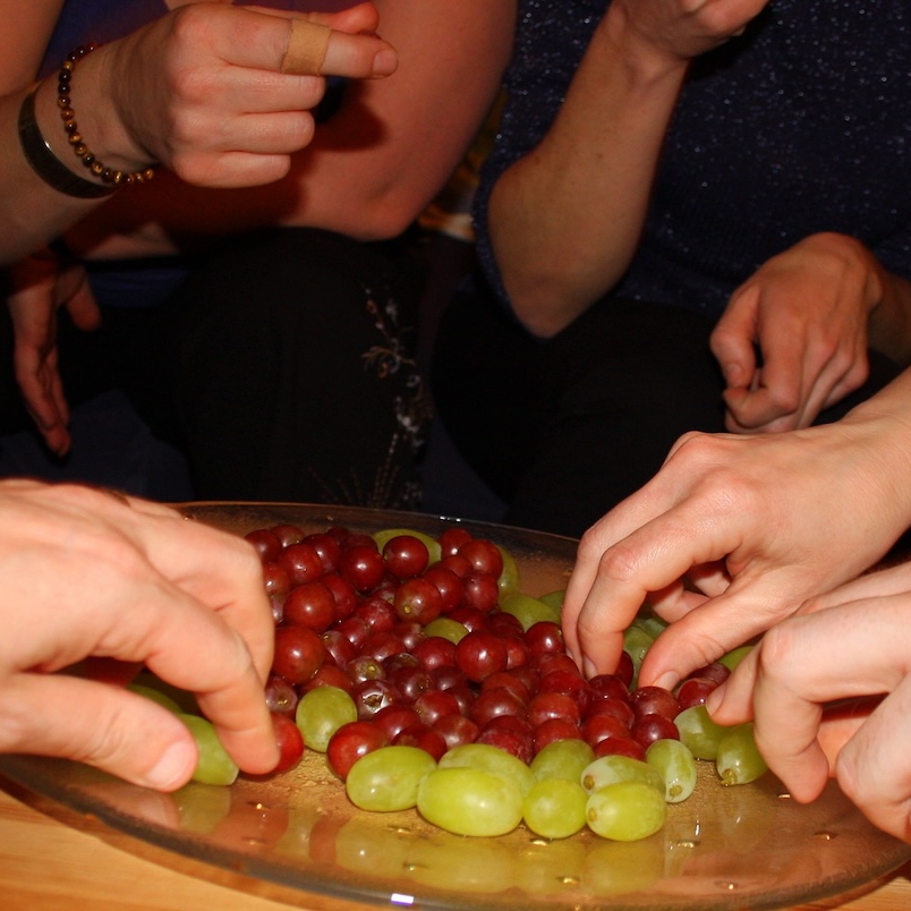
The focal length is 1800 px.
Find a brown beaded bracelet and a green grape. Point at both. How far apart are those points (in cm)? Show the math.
Brown beaded bracelet: pixel (77, 136), depth ≈ 75.7 cm
Green grape: pixel (469, 801), depth ≈ 49.6 cm
Difference across the image ≈ 29.0 cm
Depth difference = 75.7 - 49.6 = 26.1 cm
Distance = sqrt(difference across the image^2 + depth difference^2) = sqrt(29.0^2 + 26.1^2) = 39.0 cm
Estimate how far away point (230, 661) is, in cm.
47.4
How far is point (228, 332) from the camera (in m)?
0.833
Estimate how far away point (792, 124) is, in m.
0.881
